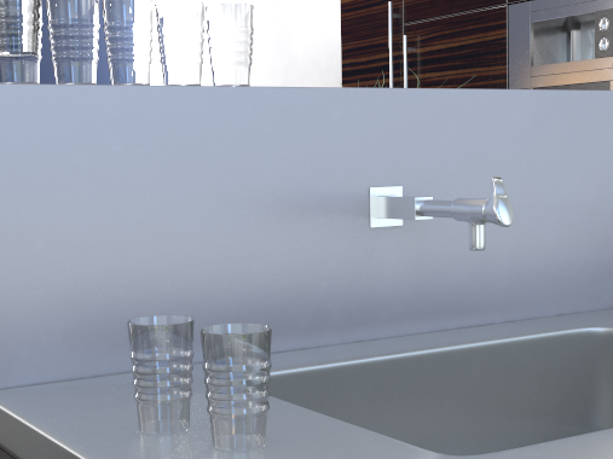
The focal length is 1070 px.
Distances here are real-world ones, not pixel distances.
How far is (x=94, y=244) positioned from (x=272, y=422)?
0.40m

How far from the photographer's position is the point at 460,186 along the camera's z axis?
176 centimetres

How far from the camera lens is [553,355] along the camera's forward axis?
1.75 meters

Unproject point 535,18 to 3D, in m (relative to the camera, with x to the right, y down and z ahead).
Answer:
(1.06, -0.98, 5.10)

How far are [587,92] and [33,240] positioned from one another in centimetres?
103

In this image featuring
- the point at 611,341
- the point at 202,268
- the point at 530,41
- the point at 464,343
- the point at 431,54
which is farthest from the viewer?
the point at 431,54

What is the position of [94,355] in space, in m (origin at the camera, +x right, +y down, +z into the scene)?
(-0.29, 0.17, 1.43)

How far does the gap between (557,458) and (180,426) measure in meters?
0.38

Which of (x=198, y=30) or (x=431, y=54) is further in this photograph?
(x=431, y=54)

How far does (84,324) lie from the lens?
4.66 feet

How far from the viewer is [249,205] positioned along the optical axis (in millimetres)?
1551

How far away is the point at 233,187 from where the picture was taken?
1535 mm

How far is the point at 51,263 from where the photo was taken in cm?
139

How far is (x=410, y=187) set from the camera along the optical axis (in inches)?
67.3

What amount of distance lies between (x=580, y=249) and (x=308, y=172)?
1.93 ft

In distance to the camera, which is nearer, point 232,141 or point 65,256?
point 65,256

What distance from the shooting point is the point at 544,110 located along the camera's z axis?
1.86m

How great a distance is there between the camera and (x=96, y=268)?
1425mm

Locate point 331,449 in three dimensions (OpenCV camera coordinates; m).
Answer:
(0.02, 0.22, 1.05)

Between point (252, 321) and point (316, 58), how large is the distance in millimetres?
5342

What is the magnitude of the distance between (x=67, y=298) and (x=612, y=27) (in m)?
3.82

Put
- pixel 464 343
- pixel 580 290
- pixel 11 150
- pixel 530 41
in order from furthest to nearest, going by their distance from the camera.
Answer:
pixel 530 41
pixel 580 290
pixel 464 343
pixel 11 150

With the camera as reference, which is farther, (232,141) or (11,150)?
(232,141)
